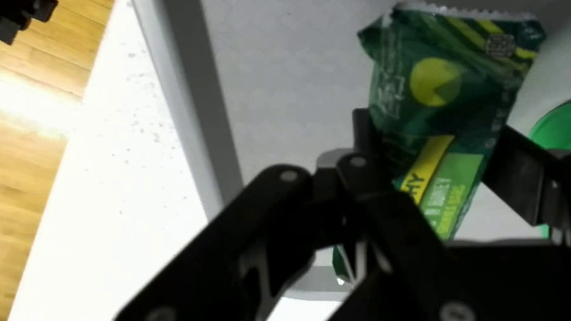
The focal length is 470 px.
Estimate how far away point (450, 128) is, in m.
0.14
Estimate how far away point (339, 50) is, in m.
0.20
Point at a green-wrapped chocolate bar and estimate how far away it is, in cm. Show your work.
Position in the image: (451, 55)
Opposite edges: (372, 75), (499, 132)
Span in the image = √((499 − 372)² + (132 − 75)²) = 139 px
Real span ≈ 4.1 cm
Depth = focal length × real span / span in the image = 470 × 4.1 / 139 = 13.9 cm
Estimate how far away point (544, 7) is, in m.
0.19
